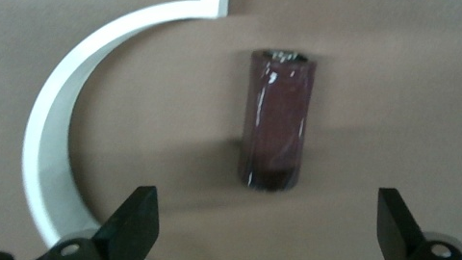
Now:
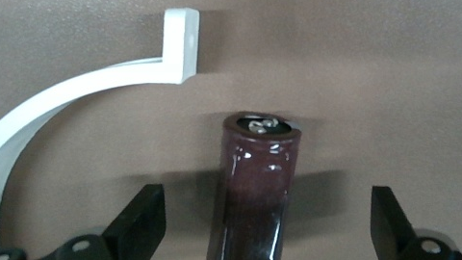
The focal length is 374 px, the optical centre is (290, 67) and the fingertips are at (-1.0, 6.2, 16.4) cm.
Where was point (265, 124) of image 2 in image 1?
[286, 56]
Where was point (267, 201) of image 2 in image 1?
[288, 119]
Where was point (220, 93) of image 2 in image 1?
[248, 34]
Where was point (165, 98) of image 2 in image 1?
[201, 37]
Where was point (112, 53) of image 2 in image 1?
out of view
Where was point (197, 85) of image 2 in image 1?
[229, 25]
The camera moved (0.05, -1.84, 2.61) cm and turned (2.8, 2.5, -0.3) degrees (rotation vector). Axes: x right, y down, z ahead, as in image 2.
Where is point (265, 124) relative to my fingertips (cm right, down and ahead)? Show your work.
In image 1: (286, 56)
Lens distortion: small
Without the rotation = (286, 56) rotated by (-2.8, -2.5, 0.3) degrees = (270, 74)
Parallax in y = 74 - 124 = -50 px
Pixels from centre = 74 - 67 = 7 px
Depth = (focal length * move down - pixels from centre * move ahead) / parallax = (374 * (-1.84) - 7 * 2.61) / (-50) = (-688.16 - 18.27) / (-50) = -706.43 / (-50) = 14.1 cm
Right of the camera = (x - centre x) * depth / focal length = (265 - 290) * 14.1 / 374 = -0.9 cm
Down from the camera = (y - centre y) * depth / focal length = (124 - 67) * 14.1 / 374 = 2.1 cm
Offset = (right, down, depth) - fingertips = (-0.9, 2.1, 14.1) - (-1.0, 6.2, 16.4) = (0.1, -4.1, -2.3) cm
Between the fingers? no
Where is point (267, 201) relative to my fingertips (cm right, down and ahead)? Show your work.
In image 1: (288, 119)
Lens distortion: small
Without the rotation = (288, 119) rotated by (-2.8, -2.5, 0.3) degrees = (271, 138)
Parallax in y = 138 - 201 = -63 px
Pixels from centre = 138 - 67 = 71 px
Depth = (focal length * move down - pixels from centre * move ahead) / parallax = (374 * (-1.84) - 71 * 2.61) / (-63) = (-688.16 - 185.31) / (-63) = -873.47 / (-63) = 13.9 cm
Right of the camera = (x - centre x) * depth / focal length = (267 - 290) * 13.9 / 374 = -0.9 cm
Down from the camera = (y - centre y) * depth / focal length = (201 - 67) * 13.9 / 374 = 5.0 cm
Offset = (right, down, depth) - fingertips = (-0.9, 5.0, 13.9) - (-1.0, 6.2, 16.4) = (0.1, -1.2, -2.5) cm
Between the fingers? maybe
